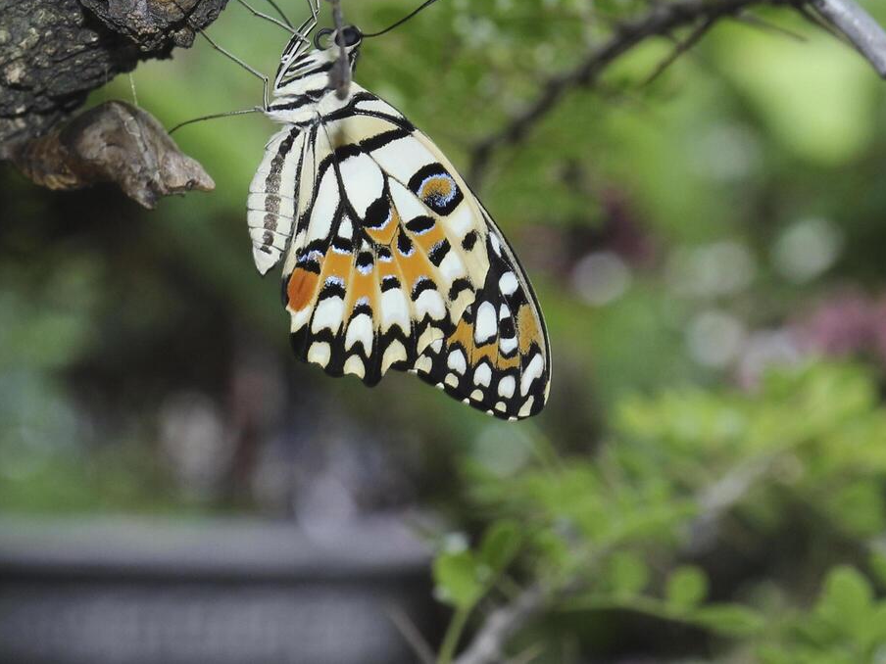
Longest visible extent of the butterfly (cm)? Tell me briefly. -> About 5.1 centimetres.
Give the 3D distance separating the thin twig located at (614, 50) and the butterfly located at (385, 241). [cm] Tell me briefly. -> Around 4.4 centimetres, point to point.
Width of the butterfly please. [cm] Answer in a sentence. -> I'd put it at 2.6 centimetres.
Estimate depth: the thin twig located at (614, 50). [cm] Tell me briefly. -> 22.3 centimetres.
